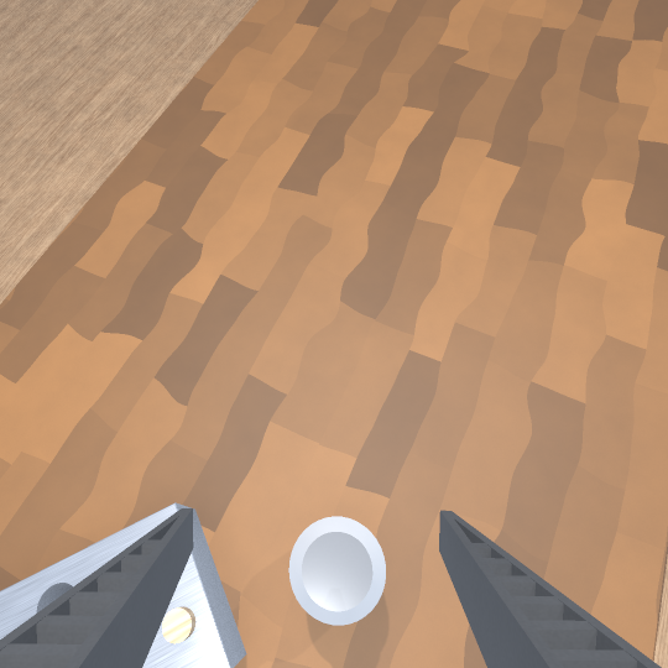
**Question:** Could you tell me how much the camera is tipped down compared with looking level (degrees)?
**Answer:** 64

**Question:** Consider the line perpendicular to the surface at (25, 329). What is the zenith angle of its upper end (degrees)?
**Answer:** 0

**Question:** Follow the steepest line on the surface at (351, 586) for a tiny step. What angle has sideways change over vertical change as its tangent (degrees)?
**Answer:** 90

